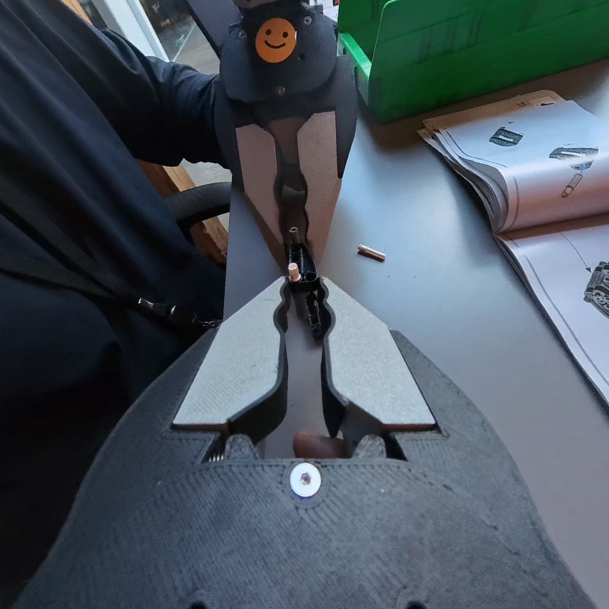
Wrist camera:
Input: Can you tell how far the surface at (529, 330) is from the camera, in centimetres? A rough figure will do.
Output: It's about 16 centimetres away.
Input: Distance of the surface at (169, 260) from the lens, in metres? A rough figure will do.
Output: It's roughly 0.30 metres from the lens.
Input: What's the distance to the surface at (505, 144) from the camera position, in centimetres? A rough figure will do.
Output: I'd estimate 23 centimetres.
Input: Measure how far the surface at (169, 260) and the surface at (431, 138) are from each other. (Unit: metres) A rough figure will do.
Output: They're about 0.32 metres apart.
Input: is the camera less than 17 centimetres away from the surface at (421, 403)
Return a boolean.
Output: true
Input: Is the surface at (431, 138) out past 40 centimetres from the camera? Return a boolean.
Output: false
